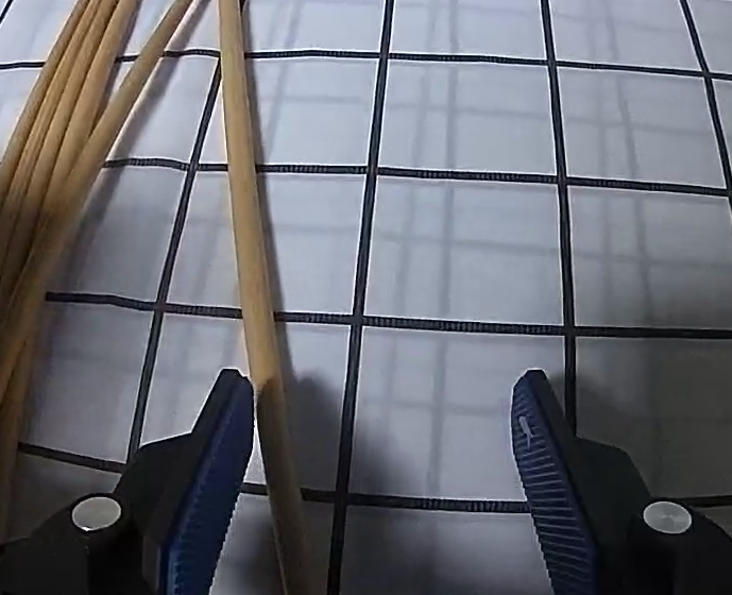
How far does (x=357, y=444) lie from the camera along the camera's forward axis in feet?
0.447

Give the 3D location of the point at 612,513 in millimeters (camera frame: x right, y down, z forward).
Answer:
(33, 30, 81)

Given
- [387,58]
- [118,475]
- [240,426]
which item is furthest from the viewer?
[387,58]

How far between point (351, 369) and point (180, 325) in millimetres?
42

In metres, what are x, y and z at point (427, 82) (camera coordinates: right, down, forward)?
(0.017, -0.058, 0.171)

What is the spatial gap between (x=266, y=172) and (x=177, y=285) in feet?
0.120

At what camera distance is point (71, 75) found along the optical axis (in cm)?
17.7

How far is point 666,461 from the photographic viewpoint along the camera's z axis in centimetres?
12.9

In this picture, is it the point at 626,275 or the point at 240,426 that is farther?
the point at 626,275

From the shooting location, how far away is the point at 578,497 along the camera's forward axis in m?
0.085

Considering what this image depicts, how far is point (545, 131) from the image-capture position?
0.162 metres

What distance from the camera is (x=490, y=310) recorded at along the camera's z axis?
0.145 meters

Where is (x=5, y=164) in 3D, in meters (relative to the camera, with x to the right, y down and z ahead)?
(-0.105, -0.037, 0.167)

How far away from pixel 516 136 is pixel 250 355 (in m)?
0.086

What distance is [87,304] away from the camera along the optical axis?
153mm

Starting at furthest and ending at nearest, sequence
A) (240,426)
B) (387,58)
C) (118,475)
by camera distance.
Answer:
1. (387,58)
2. (118,475)
3. (240,426)

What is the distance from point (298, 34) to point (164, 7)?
5.0 cm

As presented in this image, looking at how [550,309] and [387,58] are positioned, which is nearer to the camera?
[550,309]

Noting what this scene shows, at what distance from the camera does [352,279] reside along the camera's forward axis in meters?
0.150

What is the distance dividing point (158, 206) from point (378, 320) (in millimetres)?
65

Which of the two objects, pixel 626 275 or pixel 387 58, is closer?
pixel 626 275

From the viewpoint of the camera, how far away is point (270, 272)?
15.3 centimetres

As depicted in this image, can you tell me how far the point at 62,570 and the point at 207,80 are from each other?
14.5 centimetres
